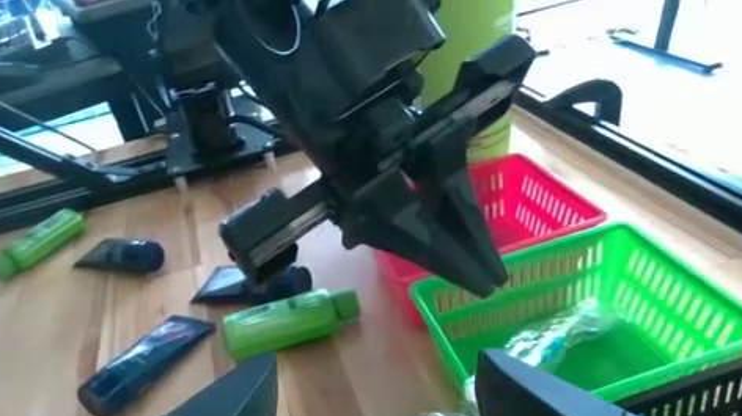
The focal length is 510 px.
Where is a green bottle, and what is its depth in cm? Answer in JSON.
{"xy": [304, 317], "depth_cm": 35.5}
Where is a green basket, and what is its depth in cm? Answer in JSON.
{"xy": [689, 328], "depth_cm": 28.8}
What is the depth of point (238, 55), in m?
0.26
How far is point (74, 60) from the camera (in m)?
0.87
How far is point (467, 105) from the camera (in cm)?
25.7
